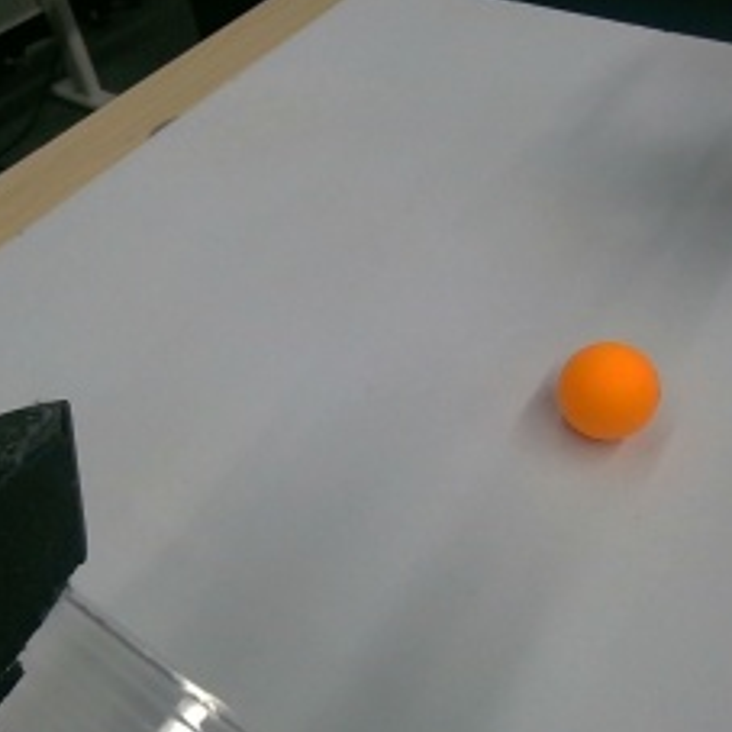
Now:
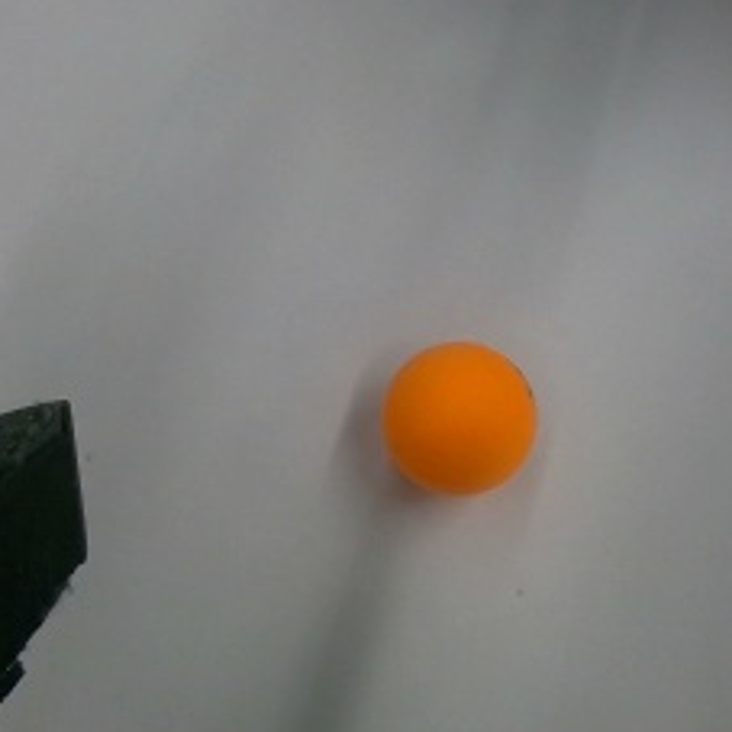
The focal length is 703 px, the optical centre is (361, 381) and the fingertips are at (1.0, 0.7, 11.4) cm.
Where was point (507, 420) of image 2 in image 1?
[639, 389]
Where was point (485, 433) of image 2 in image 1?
[622, 395]
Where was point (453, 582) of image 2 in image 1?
[589, 504]
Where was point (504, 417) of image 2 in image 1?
[637, 387]
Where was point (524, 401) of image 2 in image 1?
[652, 378]
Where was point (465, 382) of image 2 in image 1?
[610, 362]
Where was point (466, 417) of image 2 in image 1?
[611, 379]
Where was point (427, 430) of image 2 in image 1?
[581, 391]
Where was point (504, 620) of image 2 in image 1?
[623, 534]
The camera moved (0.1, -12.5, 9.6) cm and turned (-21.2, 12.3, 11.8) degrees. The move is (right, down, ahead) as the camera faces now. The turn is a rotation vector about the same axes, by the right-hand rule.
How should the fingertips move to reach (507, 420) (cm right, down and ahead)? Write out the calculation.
In image 1: (639, 389)
Lens distortion: small
Without the rotation = (639, 389) rotated by (21.2, -12.3, -11.8) degrees = (458, 82)
Shift in y = 82 − 420 = -338 px
Pixels from centre = 82 − 381 = -299 px
Depth = (focal length × move down − pixels from centre × move ahead) ÷ shift = (703 × (-12.5) − (-299) × 9.6) ÷ (-338) = (-8787.5 − (-2870.4)) ÷ (-338) = -5917.1 ÷ (-338) = 17.5 cm
Right of the camera = (x − centre x) × depth ÷ focal length = (507 − 361) × 17.5 ÷ 703 = 3.6 cm
Down from the camera = (y − centre y) × depth ÷ focal length = (420 − 381) × 17.5 ÷ 703 = 1.0 cm
From the fingertips = (right, down, depth) − fingertips = (3.6, 1.0, 17.5) − (1.0, 0.7, 11.4) = (2.6, 0.3, 6.1) cm
Is that point where the fingertips would close? no
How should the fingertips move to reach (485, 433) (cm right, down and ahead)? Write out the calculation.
In image 1: (622, 395)
Lens distortion: small
Without the rotation = (622, 395) rotated by (21.2, -12.3, -11.8) degrees = (443, 91)
Shift in y = 91 − 433 = -342 px
Pixels from centre = 91 − 381 = -290 px
Depth = (focal length × move down − pixels from centre × move ahead) ÷ shift = (703 × (-12.5) − (-290) × 9.6) ÷ (-342) = (-8787.5 − (-2784)) ÷ (-342) = -6003.5 ÷ (-342) = 17.6 cm
Right of the camera = (x − centre x) × depth ÷ focal length = (485 − 361) × 17.6 ÷ 703 = 3.1 cm
Down from the camera = (y − centre y) × depth ÷ focal length = (433 − 381) × 17.6 ÷ 703 = 1.3 cm
From the fingertips = (right, down, depth) − fingertips = (3.1, 1.3, 17.6) − (1.0, 0.7, 11.4) = (2.1, 0.6, 6.2) cm
Is that point where the fingertips would close? no
